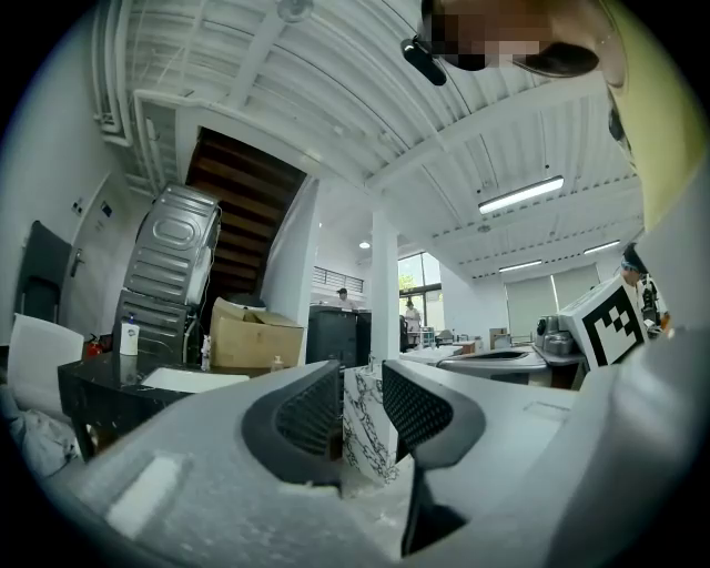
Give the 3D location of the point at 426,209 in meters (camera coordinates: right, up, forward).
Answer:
(1.076, 1.136, 2.403)

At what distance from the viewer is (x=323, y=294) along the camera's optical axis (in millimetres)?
6554

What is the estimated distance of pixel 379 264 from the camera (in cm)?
192.8

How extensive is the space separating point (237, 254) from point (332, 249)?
16.816 ft

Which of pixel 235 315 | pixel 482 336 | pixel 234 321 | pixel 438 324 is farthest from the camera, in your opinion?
pixel 438 324

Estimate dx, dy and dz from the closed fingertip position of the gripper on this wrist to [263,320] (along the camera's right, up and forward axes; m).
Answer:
(-0.653, -0.212, 0.934)

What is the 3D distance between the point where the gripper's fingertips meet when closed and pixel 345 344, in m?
1.66

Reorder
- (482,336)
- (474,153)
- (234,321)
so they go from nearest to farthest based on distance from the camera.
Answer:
(234,321)
(474,153)
(482,336)

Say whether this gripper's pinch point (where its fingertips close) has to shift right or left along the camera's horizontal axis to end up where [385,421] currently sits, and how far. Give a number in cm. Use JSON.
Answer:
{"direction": "right", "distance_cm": 16.2}

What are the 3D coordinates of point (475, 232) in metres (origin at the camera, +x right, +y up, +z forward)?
(1.953, 0.817, 2.400)

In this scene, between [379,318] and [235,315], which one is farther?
[379,318]

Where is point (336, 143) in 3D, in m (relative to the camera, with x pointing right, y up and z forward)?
(-0.223, 1.455, 1.469)

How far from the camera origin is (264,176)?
1.62 m

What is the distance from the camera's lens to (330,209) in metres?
5.26

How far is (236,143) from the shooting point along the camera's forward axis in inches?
48.89

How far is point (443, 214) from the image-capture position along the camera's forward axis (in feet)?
8.19

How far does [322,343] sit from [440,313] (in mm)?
5823

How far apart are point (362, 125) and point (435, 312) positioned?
640.7 cm

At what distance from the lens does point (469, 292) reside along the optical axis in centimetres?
557.2

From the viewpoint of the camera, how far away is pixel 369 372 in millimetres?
1286

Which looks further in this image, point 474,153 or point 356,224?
point 356,224

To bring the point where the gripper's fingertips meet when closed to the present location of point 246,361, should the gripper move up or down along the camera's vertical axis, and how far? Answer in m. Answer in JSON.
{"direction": "down", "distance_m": 0.403}

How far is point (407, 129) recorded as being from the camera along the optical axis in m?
1.28

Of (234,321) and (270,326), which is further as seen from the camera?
(270,326)

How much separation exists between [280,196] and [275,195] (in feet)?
0.18

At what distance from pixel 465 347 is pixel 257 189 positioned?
14.420ft

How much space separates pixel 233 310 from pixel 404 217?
247.6cm
